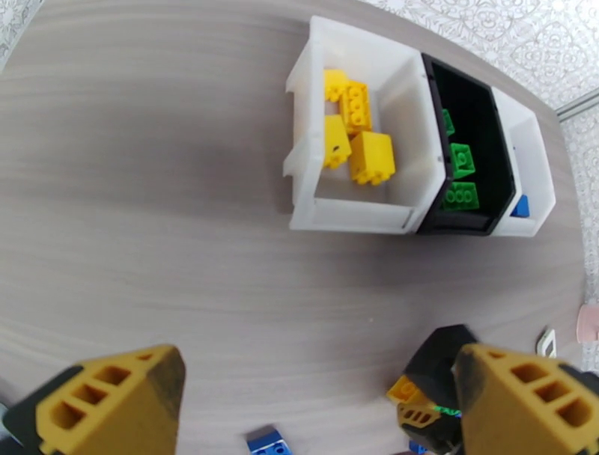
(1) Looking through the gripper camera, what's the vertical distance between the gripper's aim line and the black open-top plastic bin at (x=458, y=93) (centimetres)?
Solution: 6.7 cm up
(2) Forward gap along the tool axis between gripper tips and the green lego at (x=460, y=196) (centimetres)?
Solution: Approximately 24.4 cm
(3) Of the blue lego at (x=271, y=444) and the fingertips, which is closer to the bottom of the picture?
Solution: The blue lego at (x=271, y=444)
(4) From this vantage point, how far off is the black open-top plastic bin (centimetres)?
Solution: Approximately 32.8 cm
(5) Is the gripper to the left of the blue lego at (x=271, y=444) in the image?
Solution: No
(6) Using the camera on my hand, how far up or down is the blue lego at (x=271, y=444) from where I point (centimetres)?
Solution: 18.3 cm down
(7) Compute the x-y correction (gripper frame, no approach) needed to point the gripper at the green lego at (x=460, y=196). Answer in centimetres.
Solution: 16.7 cm right; 4.5 cm down
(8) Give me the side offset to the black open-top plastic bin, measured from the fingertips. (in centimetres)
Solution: 17.6 cm right
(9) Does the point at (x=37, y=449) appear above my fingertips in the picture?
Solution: No
